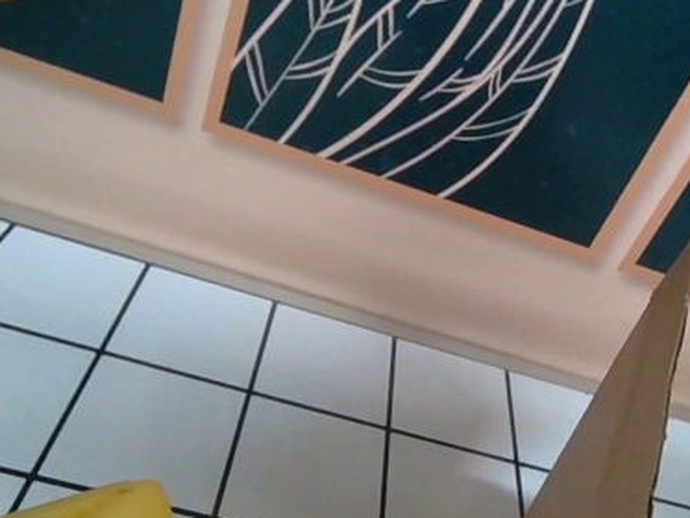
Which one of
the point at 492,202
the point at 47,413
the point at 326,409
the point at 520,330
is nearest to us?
the point at 47,413

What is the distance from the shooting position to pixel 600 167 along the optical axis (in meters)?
0.539

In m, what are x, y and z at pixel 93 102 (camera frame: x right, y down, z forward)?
(-0.181, -0.114, 0.556)

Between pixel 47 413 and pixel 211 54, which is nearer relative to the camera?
pixel 47 413

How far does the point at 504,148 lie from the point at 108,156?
300 millimetres

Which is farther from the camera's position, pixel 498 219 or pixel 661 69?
pixel 498 219

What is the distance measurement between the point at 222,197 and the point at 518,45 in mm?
254

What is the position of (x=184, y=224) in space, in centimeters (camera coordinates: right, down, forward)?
(-12.7, -2.8, 60.6)

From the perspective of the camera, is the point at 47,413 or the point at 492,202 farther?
the point at 492,202

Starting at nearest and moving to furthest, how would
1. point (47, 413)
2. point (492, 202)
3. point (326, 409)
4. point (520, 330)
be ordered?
point (47, 413)
point (326, 409)
point (492, 202)
point (520, 330)

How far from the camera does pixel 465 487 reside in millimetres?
497

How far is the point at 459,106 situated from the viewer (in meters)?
0.525

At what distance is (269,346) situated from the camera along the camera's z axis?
1.798 ft

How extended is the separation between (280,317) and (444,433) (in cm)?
15.5

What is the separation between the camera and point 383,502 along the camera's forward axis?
0.470 meters

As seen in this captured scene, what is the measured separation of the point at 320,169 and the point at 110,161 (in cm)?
16.1

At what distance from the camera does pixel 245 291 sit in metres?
0.589

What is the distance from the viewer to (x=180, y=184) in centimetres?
58.7

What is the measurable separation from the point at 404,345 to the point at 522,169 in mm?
169

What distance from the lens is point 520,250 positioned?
23.15 inches

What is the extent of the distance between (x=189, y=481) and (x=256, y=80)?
274 millimetres

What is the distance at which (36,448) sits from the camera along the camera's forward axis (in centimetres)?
43.4

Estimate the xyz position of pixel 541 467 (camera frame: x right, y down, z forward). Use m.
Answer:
(0.145, 0.154, 0.530)
